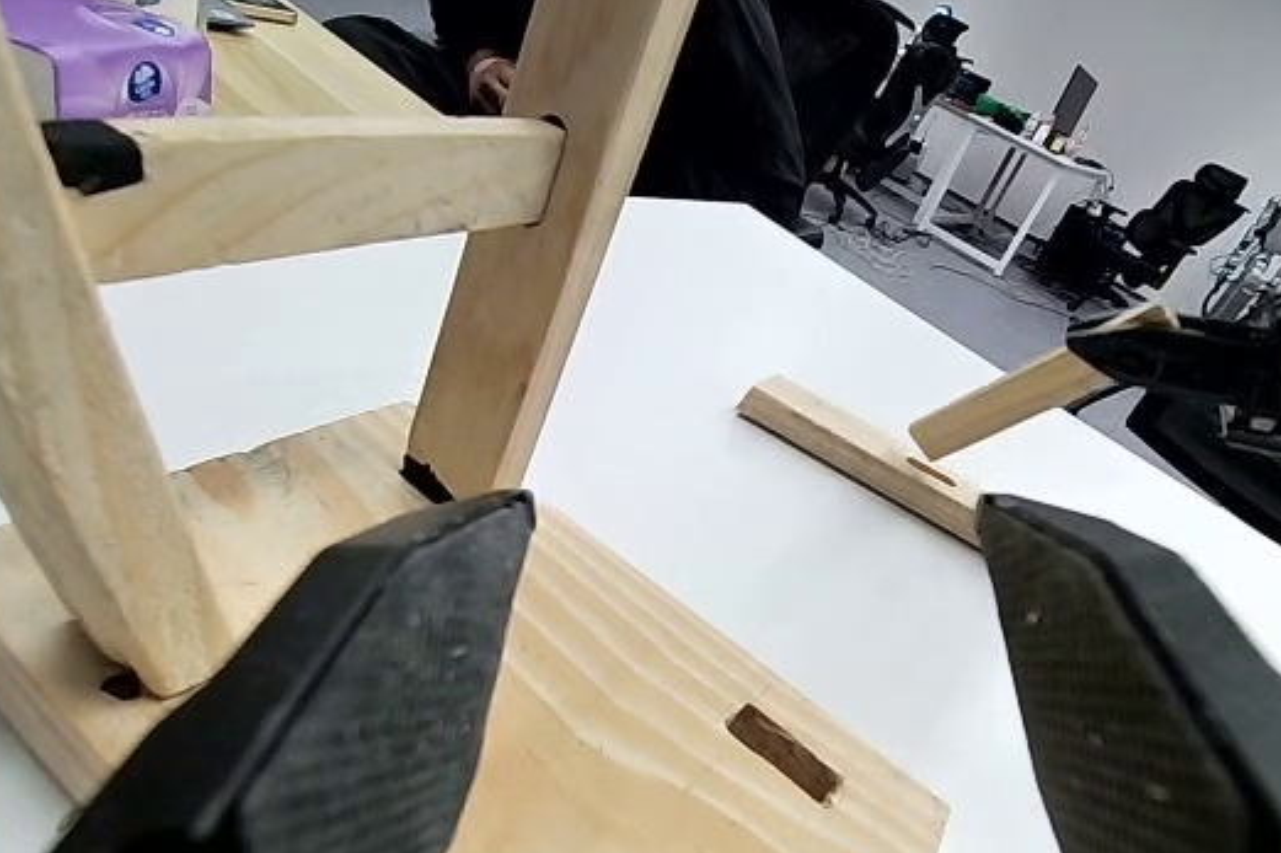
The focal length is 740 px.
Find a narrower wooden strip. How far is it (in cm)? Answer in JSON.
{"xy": [239, 190], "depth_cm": 13.5}
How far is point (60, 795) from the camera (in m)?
0.165
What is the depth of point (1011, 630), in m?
0.088
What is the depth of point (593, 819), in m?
0.185
